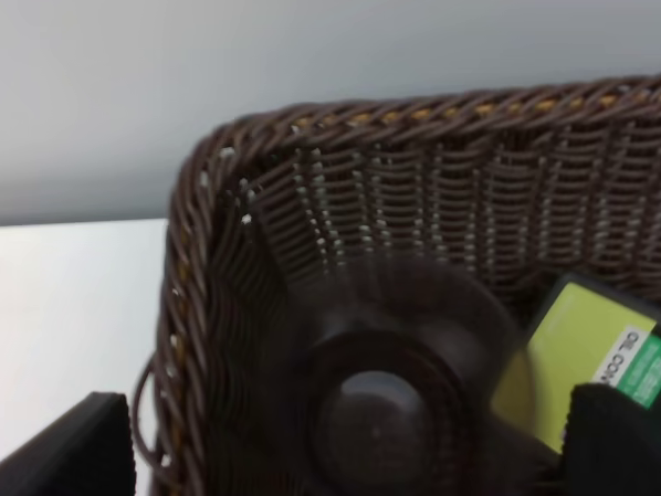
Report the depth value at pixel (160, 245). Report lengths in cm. About 30.8 centimeters.
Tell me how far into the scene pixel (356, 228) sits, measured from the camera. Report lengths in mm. The depth is 263 millimeters.
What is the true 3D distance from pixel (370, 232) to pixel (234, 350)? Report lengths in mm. ~75 millimeters
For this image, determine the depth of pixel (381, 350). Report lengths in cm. Approximately 27.2 centimeters.
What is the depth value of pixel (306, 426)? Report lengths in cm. About 26.5 centimeters.
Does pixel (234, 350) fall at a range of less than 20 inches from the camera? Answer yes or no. yes
